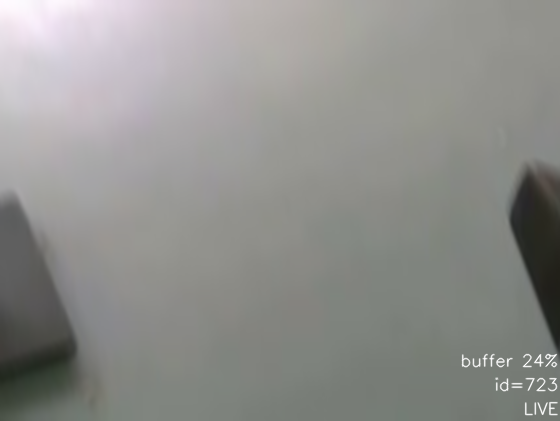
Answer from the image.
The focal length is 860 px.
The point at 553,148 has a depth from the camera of 1.59 meters.
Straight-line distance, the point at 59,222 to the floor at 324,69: 0.59 meters.
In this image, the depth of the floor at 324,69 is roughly 1.65 meters.
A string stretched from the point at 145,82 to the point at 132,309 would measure 0.48 meters.
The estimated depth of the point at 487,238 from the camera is 1.45 meters.
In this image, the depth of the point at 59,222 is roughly 1.35 meters.
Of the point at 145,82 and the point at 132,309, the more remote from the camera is the point at 145,82.
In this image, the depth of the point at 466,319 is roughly 1.35 meters.
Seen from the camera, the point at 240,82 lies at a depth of 1.60 meters.
